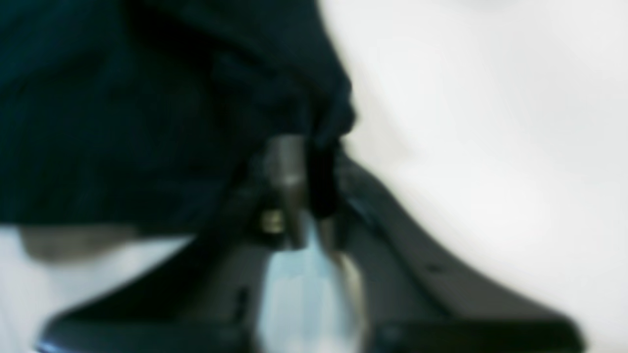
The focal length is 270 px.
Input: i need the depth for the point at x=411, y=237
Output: 6.7 centimeters
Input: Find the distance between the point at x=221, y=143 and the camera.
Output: 13.6 centimeters
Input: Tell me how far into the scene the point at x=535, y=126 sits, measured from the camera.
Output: 11.9 centimeters
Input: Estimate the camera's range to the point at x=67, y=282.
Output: 14.7 centimeters
